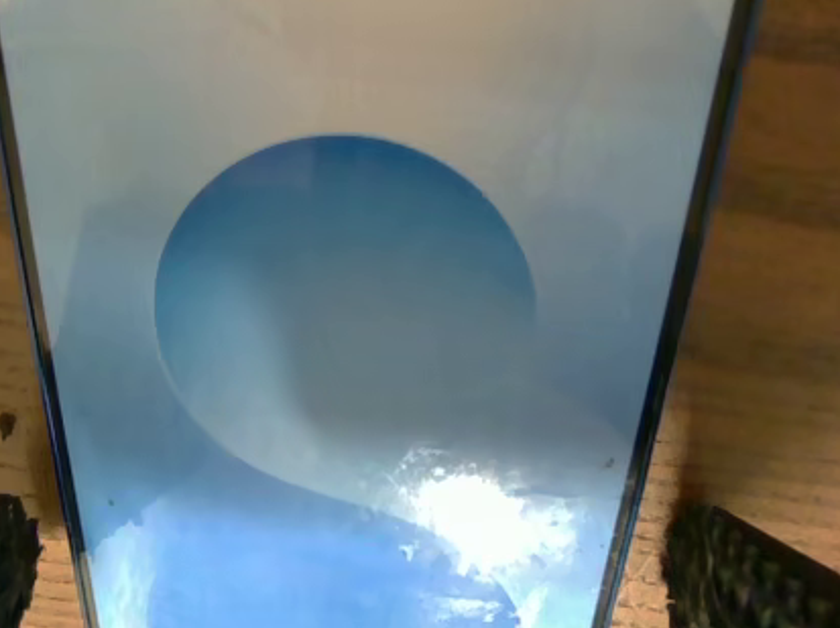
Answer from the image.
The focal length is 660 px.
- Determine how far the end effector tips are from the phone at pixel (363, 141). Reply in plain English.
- 5.7 cm from the fingertips.
